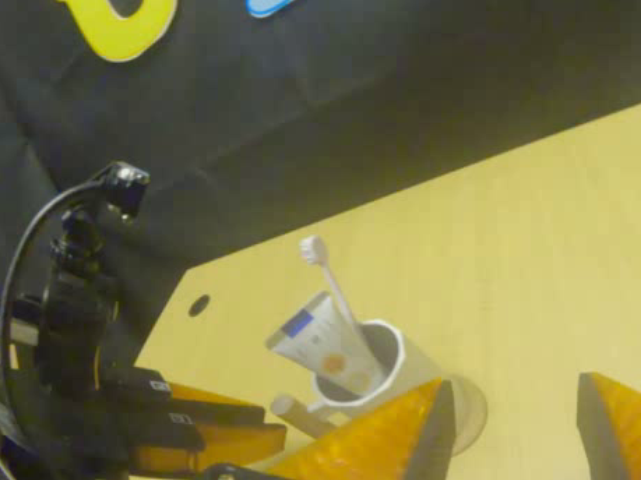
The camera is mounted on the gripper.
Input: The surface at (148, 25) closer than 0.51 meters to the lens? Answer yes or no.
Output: No
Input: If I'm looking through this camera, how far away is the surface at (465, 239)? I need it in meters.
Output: The camera is 0.496 meters from the surface at (465, 239).
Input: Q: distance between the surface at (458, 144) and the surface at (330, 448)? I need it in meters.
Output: That's roughly 0.611 meters.
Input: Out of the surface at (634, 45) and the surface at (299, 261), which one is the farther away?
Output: The surface at (299, 261), I'd say.
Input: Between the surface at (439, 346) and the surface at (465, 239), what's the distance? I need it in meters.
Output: Somewhere around 0.167 meters.
